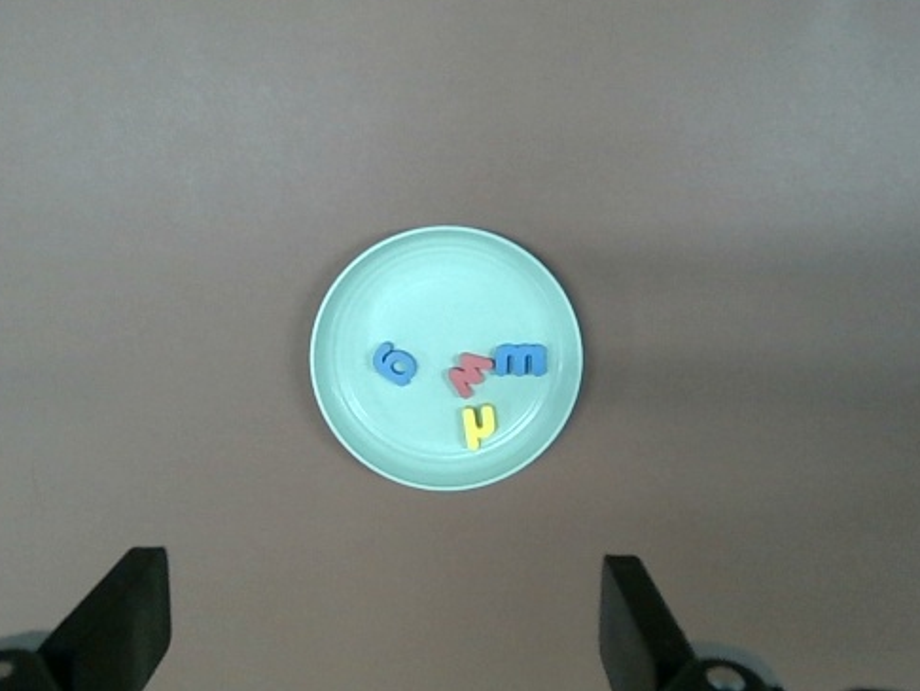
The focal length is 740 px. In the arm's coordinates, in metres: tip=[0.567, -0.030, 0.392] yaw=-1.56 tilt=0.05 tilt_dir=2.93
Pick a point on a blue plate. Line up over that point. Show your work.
Blue plate: pixel (434, 296)
Going straight down, the gripper lands at: (426, 323)
Gap right in the image ~ 0.006 m
Gap up in the image ~ 0.020 m
Image right, in the arm's axes = (cos(yaw), sin(yaw)) = (cos(-1.56), sin(-1.56)) = (0.011, -1.000)
Image up, in the arm's axes = (-sin(yaw), cos(yaw)) = (1.000, 0.011)
Move = gap right * image right + gap up * image up = 0.006 * (0.011, -1.000) + 0.020 * (1.000, 0.011) = (0.020, -0.006) m
Goal = tip + move = (0.567, -0.030) + (0.020, -0.006) = (0.587, -0.036) m
Length of the move = sqrt(0.020**2 + (-0.006)**2) = 0.021 m
Lined up to begin with (within 0.02 m)? 0.021 >= 0.02, so no
